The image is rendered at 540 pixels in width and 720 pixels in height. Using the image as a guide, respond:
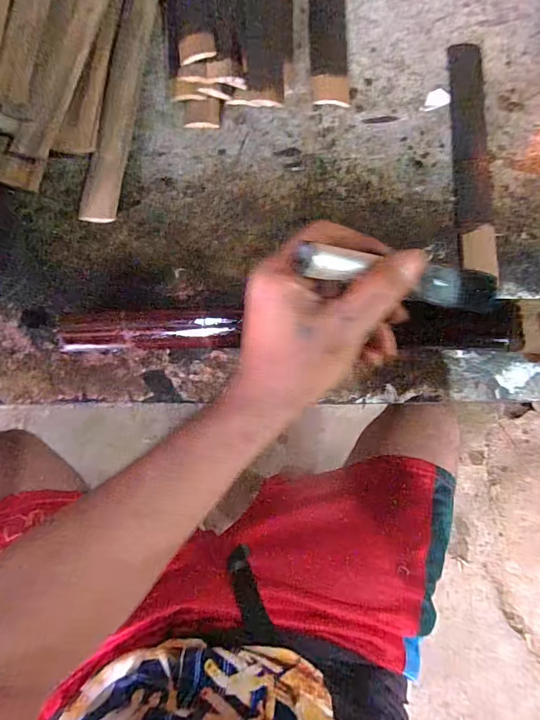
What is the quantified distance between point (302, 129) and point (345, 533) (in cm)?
48.4

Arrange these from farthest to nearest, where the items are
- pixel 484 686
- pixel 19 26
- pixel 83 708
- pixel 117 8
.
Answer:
pixel 484 686, pixel 117 8, pixel 19 26, pixel 83 708

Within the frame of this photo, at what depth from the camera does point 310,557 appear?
47.5 cm

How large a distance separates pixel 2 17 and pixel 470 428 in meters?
1.051

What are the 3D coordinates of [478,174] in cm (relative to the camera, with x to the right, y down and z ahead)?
(24.9, -22.3, 47.8)

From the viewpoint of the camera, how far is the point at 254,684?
31.8cm

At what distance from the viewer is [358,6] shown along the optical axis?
503 millimetres

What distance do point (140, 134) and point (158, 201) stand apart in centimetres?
8.3

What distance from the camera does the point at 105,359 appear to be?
16.60 inches

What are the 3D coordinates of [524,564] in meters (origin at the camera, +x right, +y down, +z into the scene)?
(0.561, 0.447, 0.906)

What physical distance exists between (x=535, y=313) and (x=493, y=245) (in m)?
0.215

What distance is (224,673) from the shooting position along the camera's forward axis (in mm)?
324

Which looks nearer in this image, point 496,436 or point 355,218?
point 355,218

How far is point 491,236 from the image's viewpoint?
18.20 inches

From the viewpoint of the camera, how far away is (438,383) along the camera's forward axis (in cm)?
44.1

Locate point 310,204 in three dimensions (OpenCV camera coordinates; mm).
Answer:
(47, -181, 465)

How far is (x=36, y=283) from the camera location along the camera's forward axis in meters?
0.426

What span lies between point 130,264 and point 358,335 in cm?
31.2

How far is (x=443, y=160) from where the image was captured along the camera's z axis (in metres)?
0.479

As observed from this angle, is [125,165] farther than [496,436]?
No

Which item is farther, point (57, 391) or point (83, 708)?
point (57, 391)

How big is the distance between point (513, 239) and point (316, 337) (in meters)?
0.381

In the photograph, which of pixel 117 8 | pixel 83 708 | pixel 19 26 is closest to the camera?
pixel 83 708
